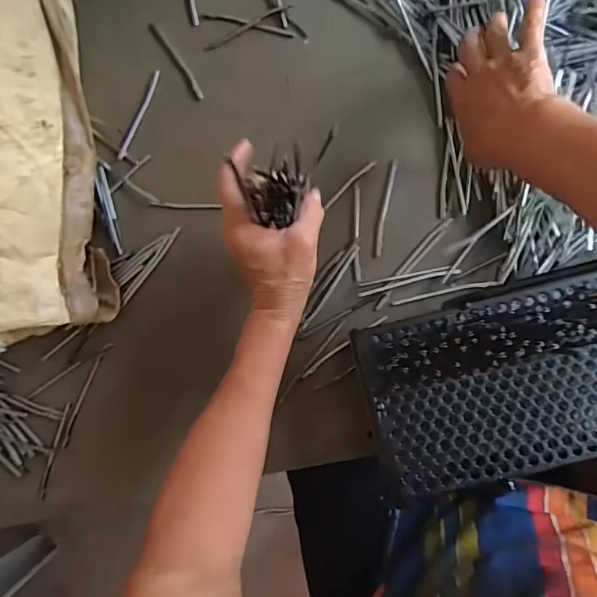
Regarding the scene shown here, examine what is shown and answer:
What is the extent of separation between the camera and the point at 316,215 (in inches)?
15.48

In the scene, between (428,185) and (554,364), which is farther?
(428,185)

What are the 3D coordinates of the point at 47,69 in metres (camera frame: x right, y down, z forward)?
(-0.244, -0.224, 0.465)

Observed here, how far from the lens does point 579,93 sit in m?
0.441

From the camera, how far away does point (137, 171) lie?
1.687 ft

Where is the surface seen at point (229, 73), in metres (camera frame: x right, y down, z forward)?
(-0.075, -0.247, 0.515)

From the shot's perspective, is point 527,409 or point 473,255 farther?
point 473,255

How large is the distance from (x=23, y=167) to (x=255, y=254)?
0.245 m

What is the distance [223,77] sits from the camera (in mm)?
515

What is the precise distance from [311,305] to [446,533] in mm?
247

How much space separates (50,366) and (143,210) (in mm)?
188

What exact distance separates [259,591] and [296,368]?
0.649 m

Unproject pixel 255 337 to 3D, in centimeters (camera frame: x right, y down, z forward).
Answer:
(-3.4, 3.1, 37.8)

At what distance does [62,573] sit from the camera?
1.098m

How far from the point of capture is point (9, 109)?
435 mm

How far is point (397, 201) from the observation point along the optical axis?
489mm

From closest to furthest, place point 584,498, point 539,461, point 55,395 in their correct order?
point 539,461, point 584,498, point 55,395

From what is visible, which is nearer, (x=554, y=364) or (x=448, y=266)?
(x=554, y=364)

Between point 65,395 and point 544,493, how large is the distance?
486mm

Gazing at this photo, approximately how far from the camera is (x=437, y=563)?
0.394 meters

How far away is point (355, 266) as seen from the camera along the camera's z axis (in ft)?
1.586

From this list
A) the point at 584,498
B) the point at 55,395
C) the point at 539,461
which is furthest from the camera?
the point at 55,395

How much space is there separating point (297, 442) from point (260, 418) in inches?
4.23
